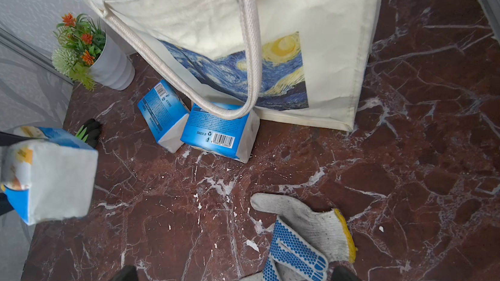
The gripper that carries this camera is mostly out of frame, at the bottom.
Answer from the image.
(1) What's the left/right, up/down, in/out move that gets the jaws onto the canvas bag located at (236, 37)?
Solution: Right by 2 mm, up by 98 mm, forward by 173 mm.
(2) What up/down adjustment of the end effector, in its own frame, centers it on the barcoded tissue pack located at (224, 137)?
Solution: Down by 46 mm.
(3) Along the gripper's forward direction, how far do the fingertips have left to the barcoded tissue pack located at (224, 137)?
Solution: 282 mm.
